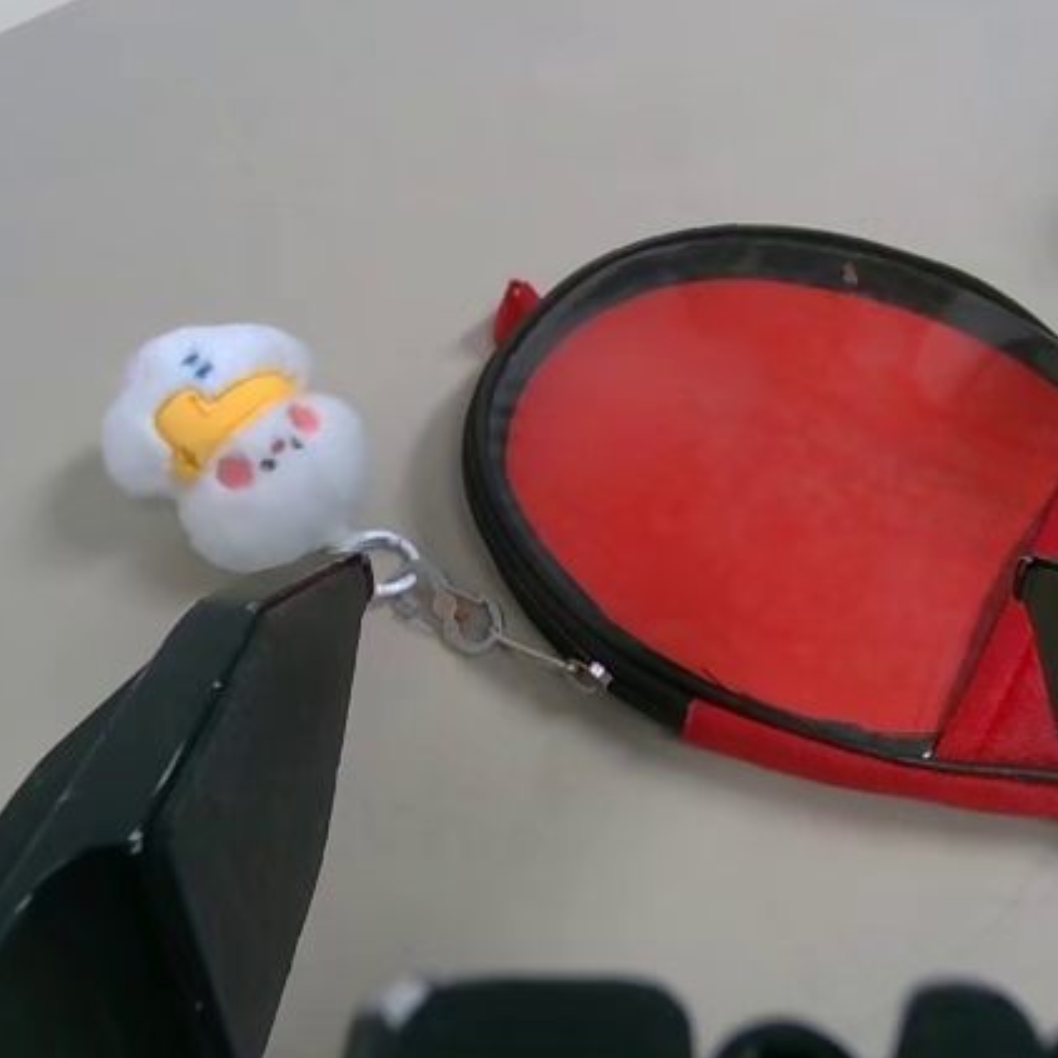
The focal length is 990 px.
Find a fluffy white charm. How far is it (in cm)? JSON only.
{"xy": [219, 429], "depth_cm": 20.0}
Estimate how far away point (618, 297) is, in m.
0.270
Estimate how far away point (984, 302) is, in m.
0.275
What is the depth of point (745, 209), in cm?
32.8
